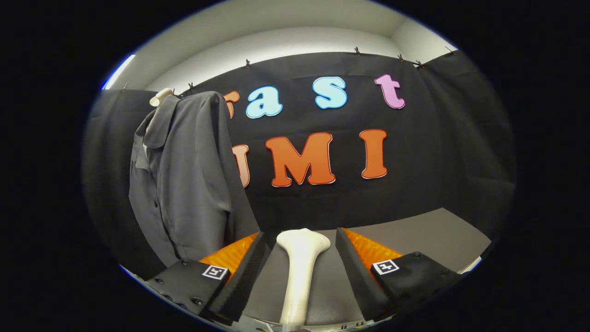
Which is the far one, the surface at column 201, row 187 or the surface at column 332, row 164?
Checking the surface at column 201, row 187 against the surface at column 332, row 164, the farther from the camera turns out to be the surface at column 332, row 164.
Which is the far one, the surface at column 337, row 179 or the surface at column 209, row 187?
Checking the surface at column 337, row 179 against the surface at column 209, row 187, the farther from the camera turns out to be the surface at column 337, row 179.
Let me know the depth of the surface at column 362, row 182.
The surface at column 362, row 182 lies at roughly 88.9 cm from the camera.
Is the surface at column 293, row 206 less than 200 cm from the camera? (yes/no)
yes
